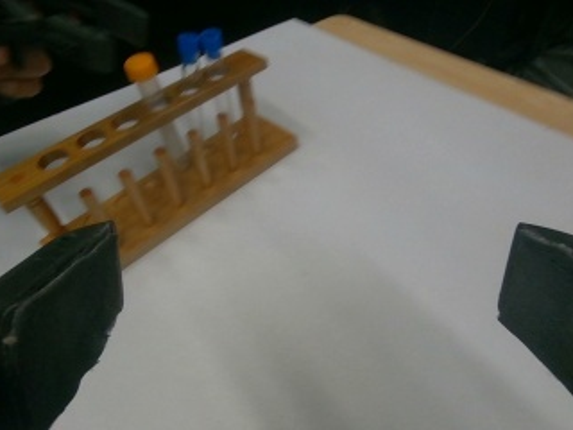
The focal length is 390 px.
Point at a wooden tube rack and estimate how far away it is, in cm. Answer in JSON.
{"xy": [160, 201], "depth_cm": 33.9}
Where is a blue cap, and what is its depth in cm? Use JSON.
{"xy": [187, 38], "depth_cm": 30.2}
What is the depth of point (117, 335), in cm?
27.1
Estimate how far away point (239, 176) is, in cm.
35.1
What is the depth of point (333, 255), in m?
0.300
